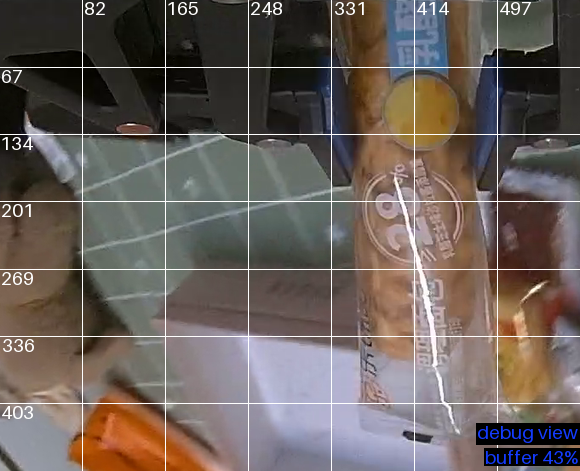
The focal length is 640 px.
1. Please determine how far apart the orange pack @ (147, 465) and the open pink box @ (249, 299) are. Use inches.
About 11.6 inches
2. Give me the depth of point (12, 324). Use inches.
About 19.5 inches
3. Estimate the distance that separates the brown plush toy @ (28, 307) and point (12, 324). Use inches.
About 0.9 inches
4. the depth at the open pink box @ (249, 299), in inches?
About 15.4 inches
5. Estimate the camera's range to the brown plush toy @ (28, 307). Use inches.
About 19.5 inches
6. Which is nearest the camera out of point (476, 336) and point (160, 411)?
Point (476, 336)
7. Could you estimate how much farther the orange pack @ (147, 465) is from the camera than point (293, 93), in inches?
About 19.1 inches
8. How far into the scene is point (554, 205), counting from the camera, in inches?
About 10.9 inches
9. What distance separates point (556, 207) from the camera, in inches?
About 10.9 inches
